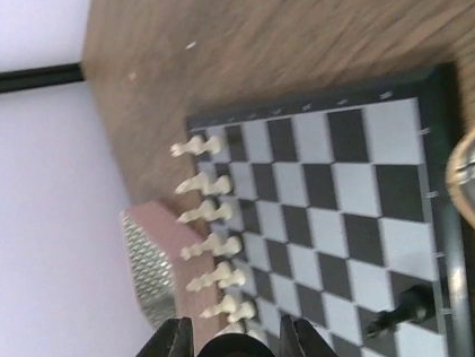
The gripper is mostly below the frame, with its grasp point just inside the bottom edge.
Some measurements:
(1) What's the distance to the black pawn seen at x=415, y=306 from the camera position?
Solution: 23.8 cm
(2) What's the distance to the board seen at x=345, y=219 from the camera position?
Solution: 27.6 cm
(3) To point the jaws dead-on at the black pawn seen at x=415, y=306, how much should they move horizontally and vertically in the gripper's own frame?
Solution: 9.8 cm right; 8.9 cm down
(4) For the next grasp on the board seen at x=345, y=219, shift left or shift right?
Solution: right
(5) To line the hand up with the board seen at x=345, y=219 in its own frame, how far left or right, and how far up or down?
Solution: 6.9 cm right; 6.5 cm down
